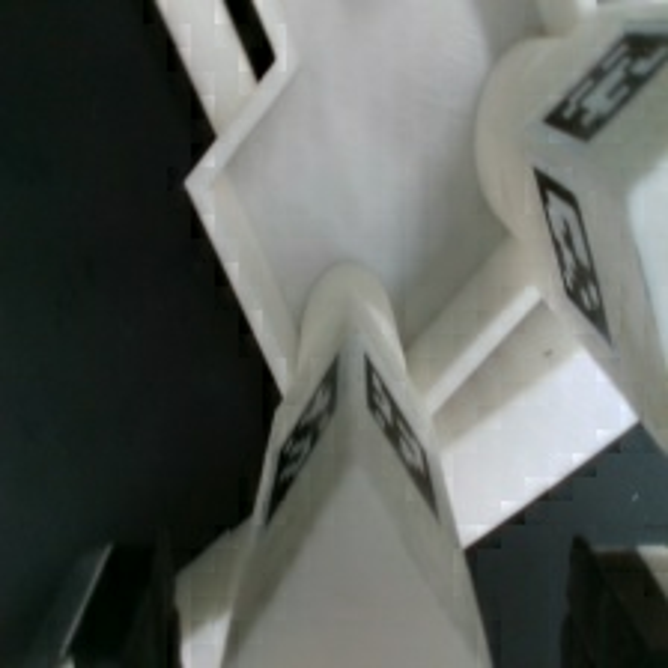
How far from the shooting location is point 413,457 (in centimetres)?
9.8

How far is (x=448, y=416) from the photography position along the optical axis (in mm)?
146

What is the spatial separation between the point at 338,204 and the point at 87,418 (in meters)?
0.098

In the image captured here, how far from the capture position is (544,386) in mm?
137

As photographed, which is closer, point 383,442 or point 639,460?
point 383,442

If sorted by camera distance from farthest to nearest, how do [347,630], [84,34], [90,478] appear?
[90,478] > [84,34] > [347,630]

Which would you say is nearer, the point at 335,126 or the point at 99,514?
the point at 335,126

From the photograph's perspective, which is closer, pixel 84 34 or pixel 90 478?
pixel 84 34

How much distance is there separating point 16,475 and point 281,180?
115 mm

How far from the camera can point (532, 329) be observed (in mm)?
145

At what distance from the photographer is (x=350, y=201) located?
0.506ft

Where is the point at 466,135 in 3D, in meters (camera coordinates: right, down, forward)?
(0.041, -0.035, 0.151)

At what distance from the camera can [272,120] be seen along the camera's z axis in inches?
5.89

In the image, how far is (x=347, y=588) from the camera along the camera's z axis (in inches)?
2.83

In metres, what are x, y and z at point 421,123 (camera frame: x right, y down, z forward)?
(0.026, -0.037, 0.150)

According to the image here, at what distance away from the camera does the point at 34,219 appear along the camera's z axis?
154 millimetres

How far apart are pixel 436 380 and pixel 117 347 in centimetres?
10.8

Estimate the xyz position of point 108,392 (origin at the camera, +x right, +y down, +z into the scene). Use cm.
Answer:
(-8.0, 1.3, 16.6)

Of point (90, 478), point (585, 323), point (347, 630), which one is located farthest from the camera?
point (90, 478)

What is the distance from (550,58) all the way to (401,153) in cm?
4.5

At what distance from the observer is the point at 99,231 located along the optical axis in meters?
0.155

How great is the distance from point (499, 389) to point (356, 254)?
0.168 feet

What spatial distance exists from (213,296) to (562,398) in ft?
0.365
